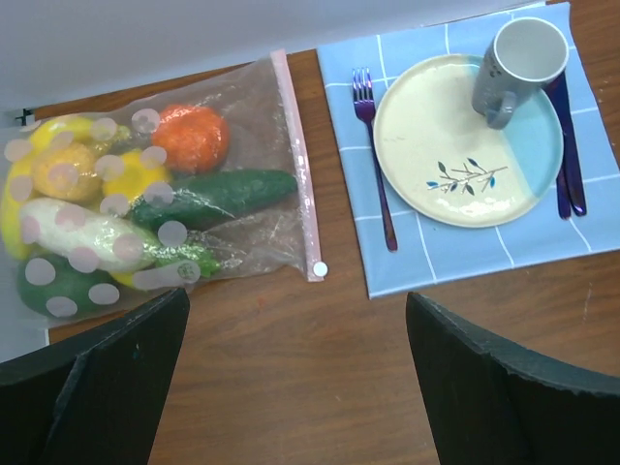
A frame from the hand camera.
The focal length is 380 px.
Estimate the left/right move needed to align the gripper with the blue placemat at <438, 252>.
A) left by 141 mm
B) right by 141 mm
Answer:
B
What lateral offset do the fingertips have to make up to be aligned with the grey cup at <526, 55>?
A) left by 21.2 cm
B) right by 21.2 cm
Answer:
B
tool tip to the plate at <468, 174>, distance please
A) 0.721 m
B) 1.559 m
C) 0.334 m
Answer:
C
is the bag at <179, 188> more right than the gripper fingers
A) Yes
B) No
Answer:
B
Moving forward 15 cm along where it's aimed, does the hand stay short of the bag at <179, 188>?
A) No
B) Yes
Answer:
B
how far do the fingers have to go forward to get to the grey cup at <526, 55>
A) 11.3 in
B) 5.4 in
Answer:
A
